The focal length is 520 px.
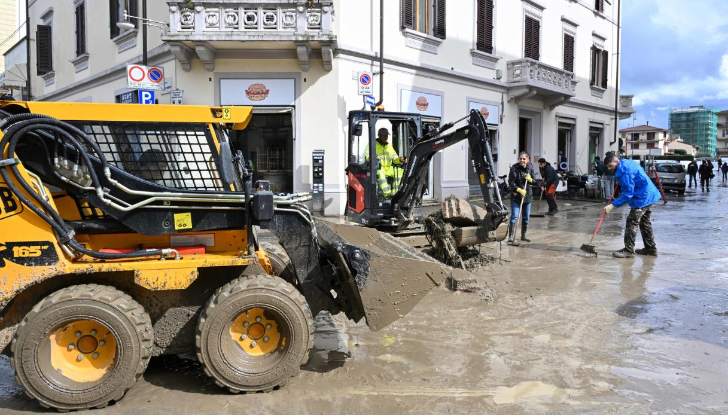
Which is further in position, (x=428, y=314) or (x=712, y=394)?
(x=428, y=314)

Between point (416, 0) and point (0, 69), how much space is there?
2683cm

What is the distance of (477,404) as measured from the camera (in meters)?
3.65

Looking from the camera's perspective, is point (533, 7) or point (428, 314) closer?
point (428, 314)

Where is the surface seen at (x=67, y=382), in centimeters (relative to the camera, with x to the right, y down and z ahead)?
(-200, 118, 353)

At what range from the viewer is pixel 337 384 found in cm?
396

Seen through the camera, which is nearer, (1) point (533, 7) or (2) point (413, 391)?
(2) point (413, 391)

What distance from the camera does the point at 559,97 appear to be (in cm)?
2167

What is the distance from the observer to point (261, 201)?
3.82 meters

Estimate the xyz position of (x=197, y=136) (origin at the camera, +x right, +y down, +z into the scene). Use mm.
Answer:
(-1277, -549, 4012)

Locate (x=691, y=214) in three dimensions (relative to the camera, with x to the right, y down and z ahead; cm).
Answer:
(978, 22, 1561)

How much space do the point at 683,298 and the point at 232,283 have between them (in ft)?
18.2

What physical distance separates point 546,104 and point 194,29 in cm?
1518

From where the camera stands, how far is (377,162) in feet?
26.8

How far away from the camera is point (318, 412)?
11.6ft

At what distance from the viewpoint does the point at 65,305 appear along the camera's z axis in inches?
136

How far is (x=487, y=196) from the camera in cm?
757

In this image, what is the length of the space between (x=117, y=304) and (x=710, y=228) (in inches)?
530

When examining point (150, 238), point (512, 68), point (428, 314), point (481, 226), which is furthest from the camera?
point (512, 68)

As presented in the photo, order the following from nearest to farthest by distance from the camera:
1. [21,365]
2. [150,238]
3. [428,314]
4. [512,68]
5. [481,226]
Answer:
[21,365] < [150,238] < [428,314] < [481,226] < [512,68]

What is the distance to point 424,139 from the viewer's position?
25.6 ft

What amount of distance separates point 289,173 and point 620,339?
10.8 meters

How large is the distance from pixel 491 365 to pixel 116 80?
1614cm
